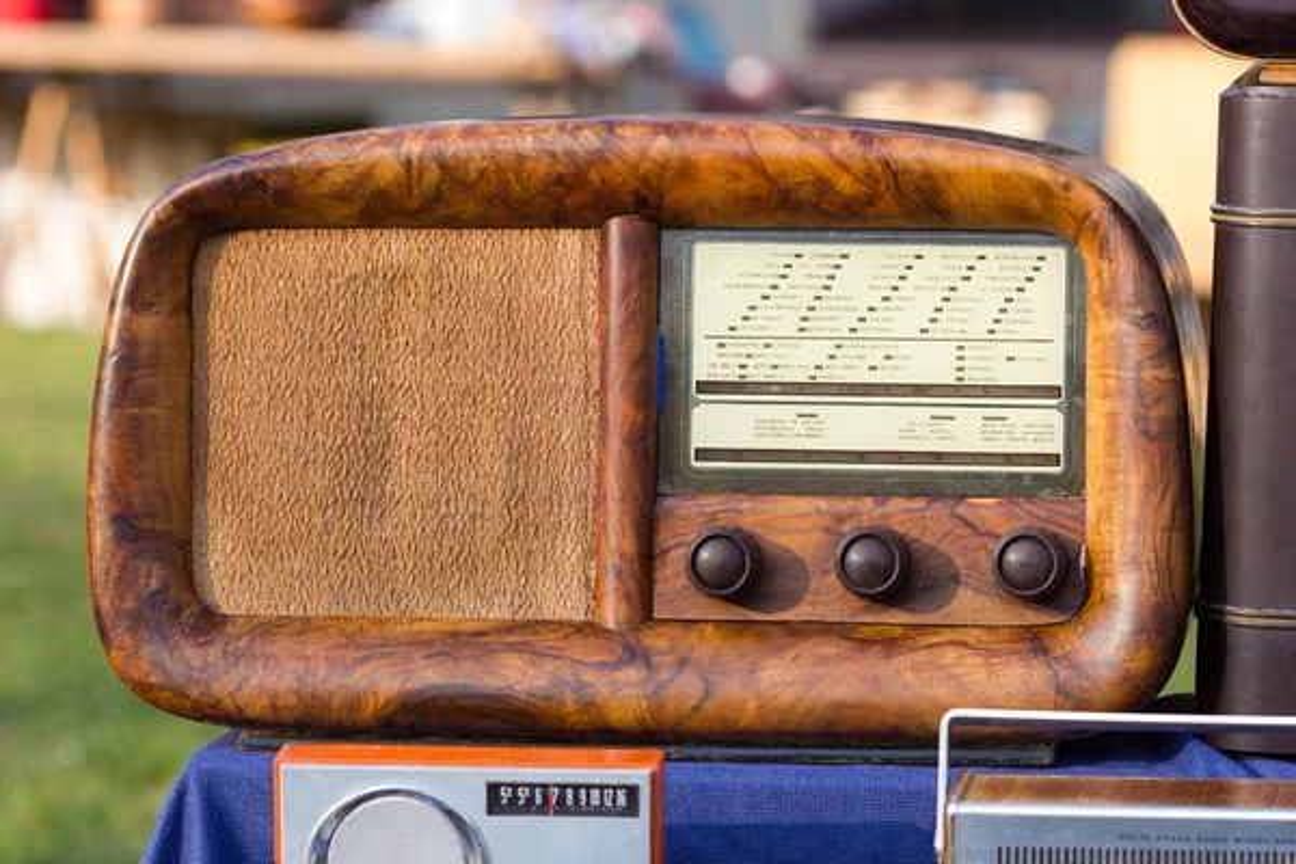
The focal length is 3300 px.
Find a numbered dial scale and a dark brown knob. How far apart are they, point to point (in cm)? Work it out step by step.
Numbered dial scale: at (873, 361), depth ≈ 165.3 cm
Dark brown knob: at (724, 562), depth ≈ 164.9 cm
Difference in the image plane ≈ 12.5 cm
Depth difference = 165.3 - 164.9 = 0.4 cm
Total distance = sqrt(difference in the image plane^2 + depth difference^2) = sqrt(12.5^2 + 0.4^2) = 12.5 cm
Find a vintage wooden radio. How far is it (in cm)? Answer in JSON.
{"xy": [642, 430], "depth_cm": 166.6}
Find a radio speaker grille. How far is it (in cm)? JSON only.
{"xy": [396, 424], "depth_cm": 167.5}
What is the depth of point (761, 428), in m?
1.664
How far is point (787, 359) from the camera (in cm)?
165.9
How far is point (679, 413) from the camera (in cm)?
167.5
